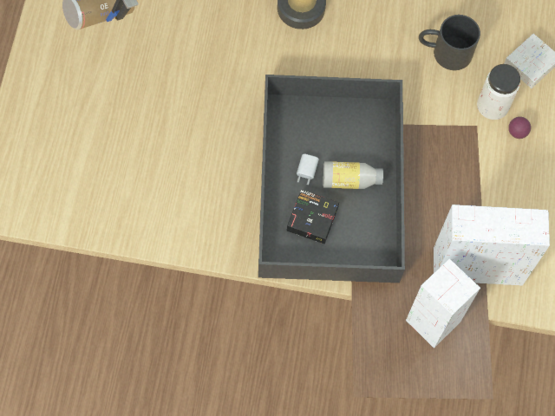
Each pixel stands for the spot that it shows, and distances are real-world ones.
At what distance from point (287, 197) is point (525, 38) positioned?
592 millimetres

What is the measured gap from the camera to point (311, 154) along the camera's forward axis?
238.2cm

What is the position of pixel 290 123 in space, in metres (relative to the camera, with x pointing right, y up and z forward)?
(0.026, 0.163, 2.405)

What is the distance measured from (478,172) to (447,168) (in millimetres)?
60

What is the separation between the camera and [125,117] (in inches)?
94.59

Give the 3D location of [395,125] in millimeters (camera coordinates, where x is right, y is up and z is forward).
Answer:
(226, 160, 2411)

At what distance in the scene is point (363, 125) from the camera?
2.409 meters

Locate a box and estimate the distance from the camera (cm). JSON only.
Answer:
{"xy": [532, 60], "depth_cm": 244.6}

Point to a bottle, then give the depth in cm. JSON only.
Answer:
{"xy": [350, 175], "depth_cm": 231.7}

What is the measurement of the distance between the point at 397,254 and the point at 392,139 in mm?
238

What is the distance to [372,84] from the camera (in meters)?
2.377

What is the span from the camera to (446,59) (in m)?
2.434

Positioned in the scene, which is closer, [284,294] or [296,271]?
[296,271]

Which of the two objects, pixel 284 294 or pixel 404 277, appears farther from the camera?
pixel 284 294

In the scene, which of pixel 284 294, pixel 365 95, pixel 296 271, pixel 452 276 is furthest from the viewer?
pixel 284 294

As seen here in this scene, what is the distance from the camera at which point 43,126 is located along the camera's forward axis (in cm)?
238.9

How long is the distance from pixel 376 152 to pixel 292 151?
16.1cm

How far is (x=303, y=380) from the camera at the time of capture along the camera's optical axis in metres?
2.896

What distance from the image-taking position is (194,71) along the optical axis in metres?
2.444
